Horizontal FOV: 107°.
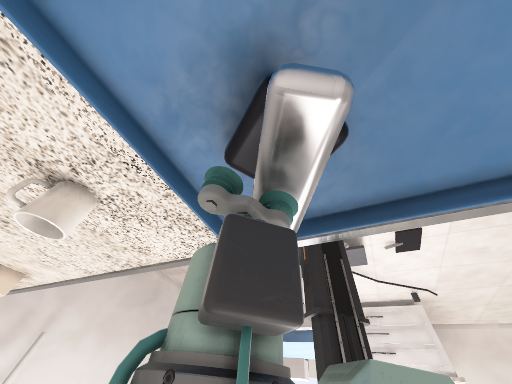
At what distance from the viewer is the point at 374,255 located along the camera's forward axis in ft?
6.505

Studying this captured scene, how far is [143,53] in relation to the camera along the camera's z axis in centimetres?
23.4

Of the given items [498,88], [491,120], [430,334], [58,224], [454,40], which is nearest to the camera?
[454,40]

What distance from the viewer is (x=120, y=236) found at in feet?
1.796

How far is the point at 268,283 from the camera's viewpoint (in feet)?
0.201

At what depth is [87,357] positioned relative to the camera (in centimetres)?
186.0

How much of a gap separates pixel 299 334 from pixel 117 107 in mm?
1663

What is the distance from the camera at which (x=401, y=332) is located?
235.3 centimetres

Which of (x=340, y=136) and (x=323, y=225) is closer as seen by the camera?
(x=340, y=136)

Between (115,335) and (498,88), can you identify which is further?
(115,335)

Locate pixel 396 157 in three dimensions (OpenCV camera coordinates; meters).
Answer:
(0.216, -0.053, 0.290)

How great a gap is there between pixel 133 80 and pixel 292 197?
0.272 meters

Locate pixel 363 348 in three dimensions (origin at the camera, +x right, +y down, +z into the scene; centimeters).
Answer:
(36.6, 53.3, 64.3)

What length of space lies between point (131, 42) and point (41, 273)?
1.113m

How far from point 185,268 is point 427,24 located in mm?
2984

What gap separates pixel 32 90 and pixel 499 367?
4.912 metres

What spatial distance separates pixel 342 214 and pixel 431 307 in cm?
360.8

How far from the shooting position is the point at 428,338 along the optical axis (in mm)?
2221

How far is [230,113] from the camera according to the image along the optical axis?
272mm

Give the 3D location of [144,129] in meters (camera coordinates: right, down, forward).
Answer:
(-0.178, -0.100, 0.301)

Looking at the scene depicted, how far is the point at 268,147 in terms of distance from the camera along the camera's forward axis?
0.411ft

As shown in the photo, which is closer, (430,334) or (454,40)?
(454,40)

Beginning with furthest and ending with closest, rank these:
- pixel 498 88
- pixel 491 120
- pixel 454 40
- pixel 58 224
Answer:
1. pixel 58 224
2. pixel 491 120
3. pixel 498 88
4. pixel 454 40
